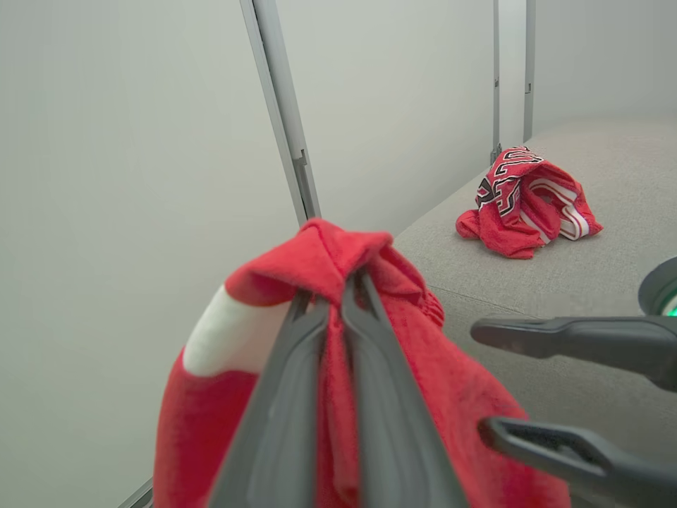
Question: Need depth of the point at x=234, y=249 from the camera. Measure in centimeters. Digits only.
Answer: 65.1

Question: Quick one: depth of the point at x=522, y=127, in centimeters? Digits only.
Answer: 142.3

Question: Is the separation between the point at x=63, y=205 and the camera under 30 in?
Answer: yep

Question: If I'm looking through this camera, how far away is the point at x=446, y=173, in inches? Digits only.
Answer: 48.4

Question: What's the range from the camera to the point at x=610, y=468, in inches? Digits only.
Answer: 3.1

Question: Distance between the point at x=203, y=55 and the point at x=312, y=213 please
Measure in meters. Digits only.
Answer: 0.368

